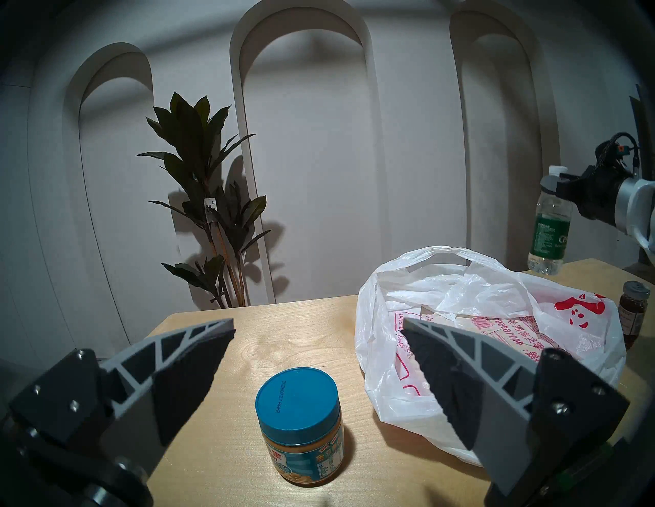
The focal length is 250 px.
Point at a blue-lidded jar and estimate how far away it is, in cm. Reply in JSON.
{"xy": [296, 404], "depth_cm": 20.1}
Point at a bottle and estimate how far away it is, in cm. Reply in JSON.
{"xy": [553, 210], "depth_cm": 33.2}
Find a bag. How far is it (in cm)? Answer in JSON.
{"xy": [396, 407], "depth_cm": 22.6}
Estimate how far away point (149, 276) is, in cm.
170.3
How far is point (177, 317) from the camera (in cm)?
57.9
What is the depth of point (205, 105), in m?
1.015
